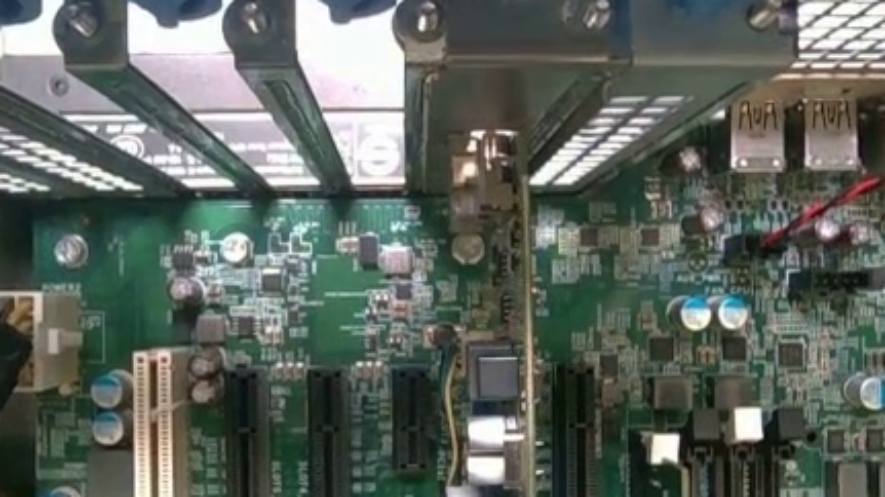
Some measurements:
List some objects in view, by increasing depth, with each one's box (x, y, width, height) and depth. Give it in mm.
- silver capacitor: [665, 296, 48, 37]; 201 mm
- silver capacitor: [842, 374, 43, 37]; 205 mm

